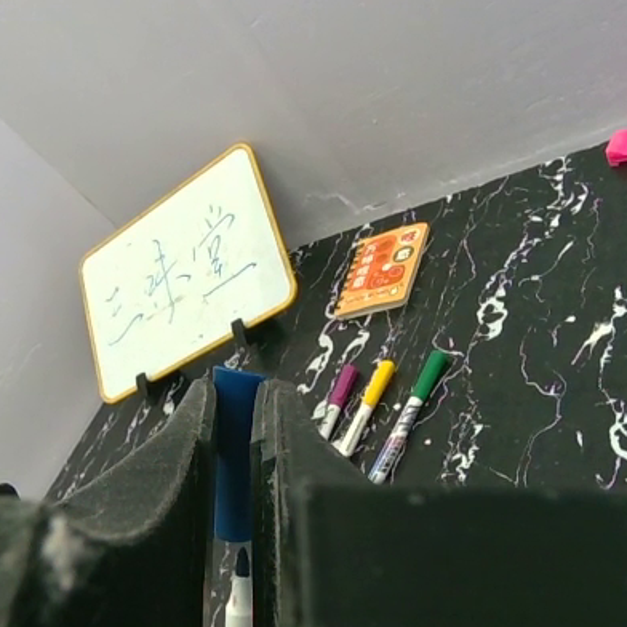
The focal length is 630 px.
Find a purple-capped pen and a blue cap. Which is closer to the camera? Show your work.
Purple-capped pen: at (346, 378), depth ≈ 52.1 cm
Blue cap: at (235, 386), depth ≈ 14.2 cm
Compare the depths: 14.2 < 52.1
Closer to the camera: blue cap
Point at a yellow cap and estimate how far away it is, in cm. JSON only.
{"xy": [381, 378], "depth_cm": 49.1}
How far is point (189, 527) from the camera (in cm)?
7.2
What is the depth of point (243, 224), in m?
0.691
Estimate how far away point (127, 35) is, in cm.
67.4
